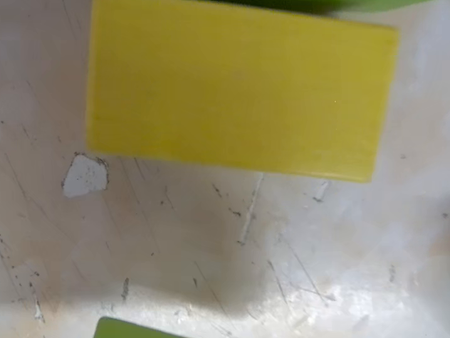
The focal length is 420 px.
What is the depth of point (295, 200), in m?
0.118
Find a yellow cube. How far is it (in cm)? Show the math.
Pixel: (216, 84)
Edge pixels: (88, 69), (385, 104)
Size in the image = √((385 − 88)² + (104 − 69)²) = 299 px
Actual size ≈ 5.9 cm
Distance = focal length × actual size ÷ size in the image = 420 × 5.9 ÷ 299 = 8.3 cm
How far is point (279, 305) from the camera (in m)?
0.125
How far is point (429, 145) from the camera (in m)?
0.115
